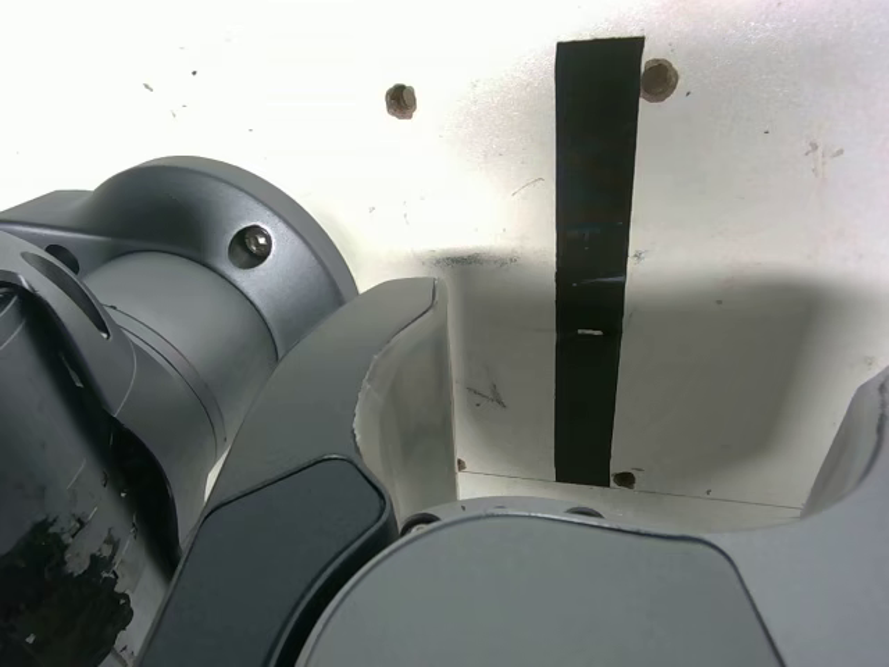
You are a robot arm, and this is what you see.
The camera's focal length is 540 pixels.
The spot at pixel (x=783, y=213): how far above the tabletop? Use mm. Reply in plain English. Its height is 0 millimetres.
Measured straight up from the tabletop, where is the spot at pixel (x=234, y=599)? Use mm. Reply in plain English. It's 120 millimetres up.
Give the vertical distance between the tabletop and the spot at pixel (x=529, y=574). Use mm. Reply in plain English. Its height is 114 millimetres.
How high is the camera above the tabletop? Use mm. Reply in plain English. It's 148 millimetres up.
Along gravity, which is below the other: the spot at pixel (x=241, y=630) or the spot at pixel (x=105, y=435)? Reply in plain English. It's the spot at pixel (x=105, y=435).
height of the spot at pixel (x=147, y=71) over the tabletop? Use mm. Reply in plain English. Its height is 0 millimetres.
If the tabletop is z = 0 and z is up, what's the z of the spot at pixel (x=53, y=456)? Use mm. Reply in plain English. Its height is 95 millimetres.
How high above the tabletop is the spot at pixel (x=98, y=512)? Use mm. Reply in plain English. It's 94 millimetres up.
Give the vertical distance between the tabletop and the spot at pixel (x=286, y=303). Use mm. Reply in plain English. It's 18 millimetres up.
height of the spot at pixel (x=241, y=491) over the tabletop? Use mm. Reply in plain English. It's 107 millimetres up.
